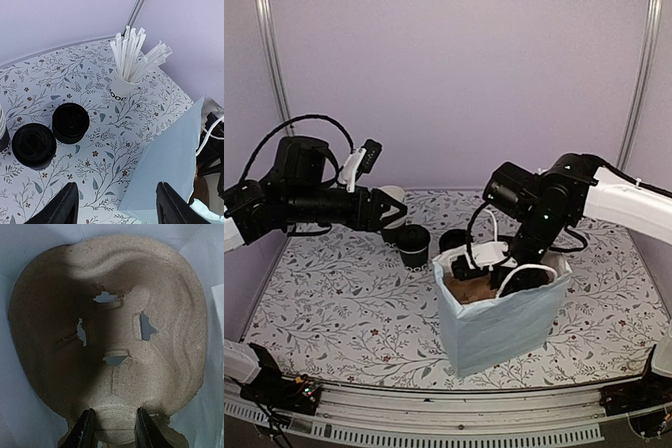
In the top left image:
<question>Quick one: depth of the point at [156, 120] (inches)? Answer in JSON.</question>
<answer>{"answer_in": 21.8}</answer>
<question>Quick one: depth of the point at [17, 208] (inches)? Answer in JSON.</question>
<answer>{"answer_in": 10.8}</answer>
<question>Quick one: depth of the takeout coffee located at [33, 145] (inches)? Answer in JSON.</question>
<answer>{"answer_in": 10.2}</answer>
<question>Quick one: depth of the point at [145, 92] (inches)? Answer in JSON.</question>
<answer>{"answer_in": 24.3}</answer>
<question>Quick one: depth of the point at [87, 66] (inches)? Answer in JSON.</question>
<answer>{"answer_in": 23.3}</answer>
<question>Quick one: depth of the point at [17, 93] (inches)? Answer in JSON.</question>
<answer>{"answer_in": 17.0}</answer>
